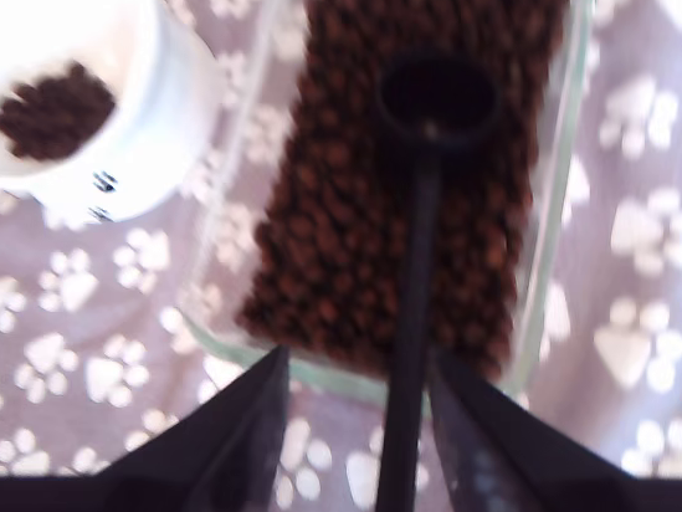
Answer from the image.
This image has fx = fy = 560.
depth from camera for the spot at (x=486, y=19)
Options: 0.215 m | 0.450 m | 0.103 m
0.215 m
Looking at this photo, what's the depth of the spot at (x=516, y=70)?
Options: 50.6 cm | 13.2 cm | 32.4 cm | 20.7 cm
20.7 cm
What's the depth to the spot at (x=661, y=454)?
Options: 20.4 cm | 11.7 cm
20.4 cm
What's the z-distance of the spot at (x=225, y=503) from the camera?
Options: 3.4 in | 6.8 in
3.4 in
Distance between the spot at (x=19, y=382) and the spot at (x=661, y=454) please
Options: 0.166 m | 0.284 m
0.284 m
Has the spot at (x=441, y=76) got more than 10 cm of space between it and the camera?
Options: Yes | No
Yes
